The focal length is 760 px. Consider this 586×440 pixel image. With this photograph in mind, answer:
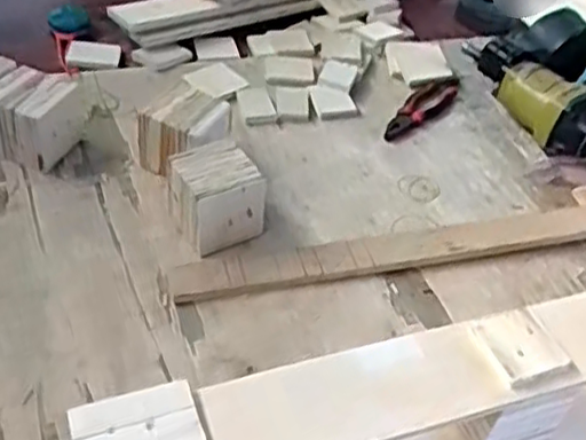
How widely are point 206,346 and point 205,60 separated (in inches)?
21.30

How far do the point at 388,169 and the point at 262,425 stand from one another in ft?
1.79

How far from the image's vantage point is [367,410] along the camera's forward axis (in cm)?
61.7

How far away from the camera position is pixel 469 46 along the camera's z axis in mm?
1241

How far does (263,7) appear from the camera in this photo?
126.5 centimetres

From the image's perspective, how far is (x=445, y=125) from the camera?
1.16 m

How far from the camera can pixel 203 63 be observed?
1204mm

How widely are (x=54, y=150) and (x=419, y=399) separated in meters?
0.62

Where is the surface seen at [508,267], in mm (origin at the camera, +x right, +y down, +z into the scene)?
(277, 61, 974)

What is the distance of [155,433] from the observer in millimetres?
574

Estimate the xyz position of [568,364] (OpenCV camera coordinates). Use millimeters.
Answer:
(240, 126, 663)

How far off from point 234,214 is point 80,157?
10.56 inches

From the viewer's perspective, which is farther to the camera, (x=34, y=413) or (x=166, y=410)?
(x=34, y=413)

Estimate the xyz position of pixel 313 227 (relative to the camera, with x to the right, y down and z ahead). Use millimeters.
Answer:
(25, 9, 964)

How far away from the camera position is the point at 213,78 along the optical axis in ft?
3.92

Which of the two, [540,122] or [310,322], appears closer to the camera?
[310,322]

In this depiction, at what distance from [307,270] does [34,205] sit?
0.38m

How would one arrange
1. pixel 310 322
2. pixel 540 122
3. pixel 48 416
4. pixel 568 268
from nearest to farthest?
pixel 48 416
pixel 310 322
pixel 568 268
pixel 540 122

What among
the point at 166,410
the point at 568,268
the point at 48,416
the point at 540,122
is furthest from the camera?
the point at 540,122

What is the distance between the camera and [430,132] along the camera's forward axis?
1.14 m

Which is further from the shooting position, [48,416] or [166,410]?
[48,416]

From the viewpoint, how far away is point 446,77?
119.5 cm

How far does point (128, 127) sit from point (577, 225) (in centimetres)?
65.5
